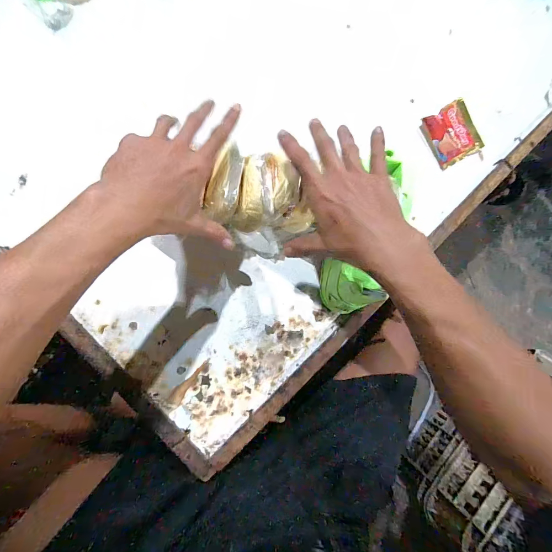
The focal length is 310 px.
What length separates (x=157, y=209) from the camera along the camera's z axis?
264 mm

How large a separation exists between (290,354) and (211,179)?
9.97 inches

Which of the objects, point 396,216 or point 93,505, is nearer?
point 396,216

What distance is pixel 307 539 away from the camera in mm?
354

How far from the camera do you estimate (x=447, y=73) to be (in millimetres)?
493

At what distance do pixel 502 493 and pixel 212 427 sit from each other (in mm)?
316

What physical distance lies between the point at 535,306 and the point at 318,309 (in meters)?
0.752

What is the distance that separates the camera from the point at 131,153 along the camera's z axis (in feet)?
0.897

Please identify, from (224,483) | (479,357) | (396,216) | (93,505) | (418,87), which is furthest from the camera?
(418,87)

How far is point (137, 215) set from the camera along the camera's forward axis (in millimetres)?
251

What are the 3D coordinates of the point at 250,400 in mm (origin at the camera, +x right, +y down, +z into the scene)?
(-35, 169, 423)

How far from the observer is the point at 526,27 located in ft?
1.741

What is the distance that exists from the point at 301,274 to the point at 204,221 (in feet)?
0.562

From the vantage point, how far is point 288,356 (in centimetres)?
43.6

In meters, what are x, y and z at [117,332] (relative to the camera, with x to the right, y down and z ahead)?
(-0.203, 0.072, 0.399)

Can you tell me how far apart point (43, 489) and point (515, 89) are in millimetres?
840

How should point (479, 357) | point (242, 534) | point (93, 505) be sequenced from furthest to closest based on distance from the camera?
point (242, 534) > point (93, 505) > point (479, 357)

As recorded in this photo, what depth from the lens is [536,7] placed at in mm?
531

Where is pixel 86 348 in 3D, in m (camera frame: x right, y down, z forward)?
(-0.232, 0.088, 0.380)

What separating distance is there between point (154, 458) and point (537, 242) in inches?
39.91

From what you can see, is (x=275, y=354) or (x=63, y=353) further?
(x=275, y=354)

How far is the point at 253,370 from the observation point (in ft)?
1.401

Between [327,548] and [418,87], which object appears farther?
[418,87]
